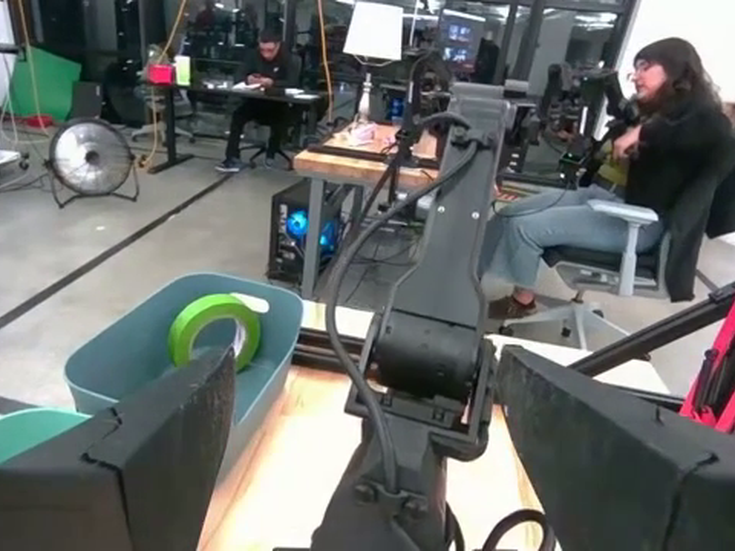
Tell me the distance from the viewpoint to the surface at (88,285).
239 cm.

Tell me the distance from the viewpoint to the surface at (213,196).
376 cm.

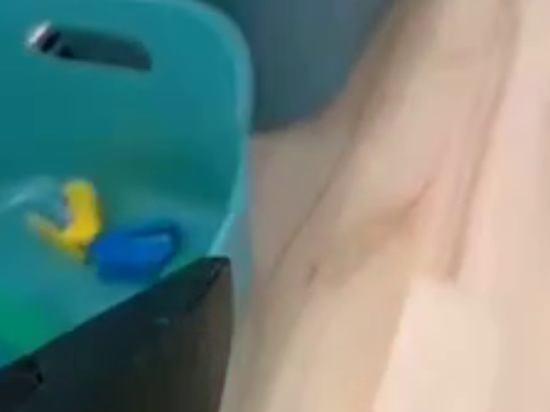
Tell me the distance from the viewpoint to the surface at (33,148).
41 cm.

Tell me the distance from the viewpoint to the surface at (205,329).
10 cm.

